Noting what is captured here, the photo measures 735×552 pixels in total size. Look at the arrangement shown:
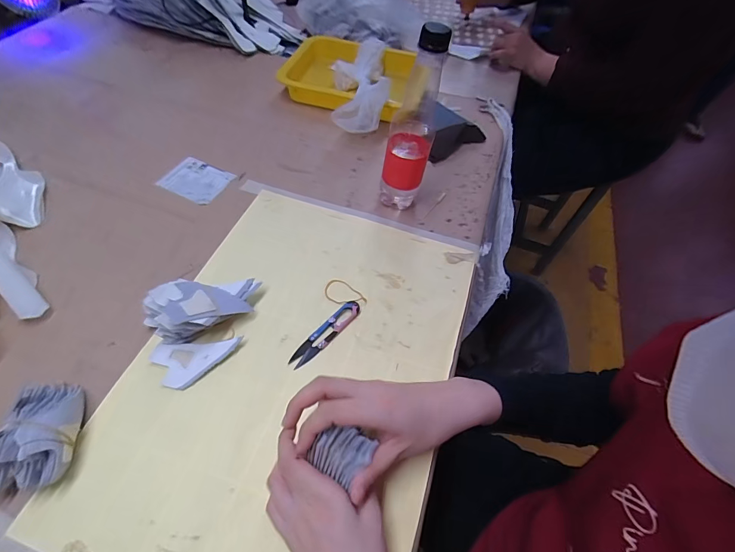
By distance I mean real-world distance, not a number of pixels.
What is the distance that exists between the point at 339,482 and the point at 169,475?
15.5 cm

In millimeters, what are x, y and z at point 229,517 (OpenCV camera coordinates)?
(-117, 205, 306)

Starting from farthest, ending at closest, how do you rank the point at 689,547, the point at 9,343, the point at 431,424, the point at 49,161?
the point at 49,161, the point at 9,343, the point at 431,424, the point at 689,547

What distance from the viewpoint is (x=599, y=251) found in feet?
5.13

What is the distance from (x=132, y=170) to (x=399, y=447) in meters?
0.51

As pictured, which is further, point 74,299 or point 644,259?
point 644,259

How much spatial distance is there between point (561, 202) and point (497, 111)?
971mm

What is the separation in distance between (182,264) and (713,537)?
1.671 ft

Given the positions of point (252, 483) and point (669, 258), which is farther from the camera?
point (669, 258)

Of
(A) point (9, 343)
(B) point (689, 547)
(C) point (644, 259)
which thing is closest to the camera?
(B) point (689, 547)

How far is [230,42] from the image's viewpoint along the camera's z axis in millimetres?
747

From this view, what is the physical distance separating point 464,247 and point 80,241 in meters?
0.48

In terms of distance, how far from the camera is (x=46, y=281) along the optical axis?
16.34 inches

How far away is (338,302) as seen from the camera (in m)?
0.43

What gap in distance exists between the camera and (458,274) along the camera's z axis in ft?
1.56

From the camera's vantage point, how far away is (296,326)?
414mm

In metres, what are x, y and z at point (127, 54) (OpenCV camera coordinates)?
(-0.461, -0.425, 0.722)

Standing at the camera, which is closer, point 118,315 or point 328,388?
point 328,388

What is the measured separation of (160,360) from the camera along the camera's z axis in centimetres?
37.3

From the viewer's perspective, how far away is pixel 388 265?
477 millimetres

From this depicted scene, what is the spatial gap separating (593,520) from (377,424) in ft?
0.59

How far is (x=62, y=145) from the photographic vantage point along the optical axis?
1.828 ft

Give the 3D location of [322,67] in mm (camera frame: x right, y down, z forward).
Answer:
(-89, -405, 741)
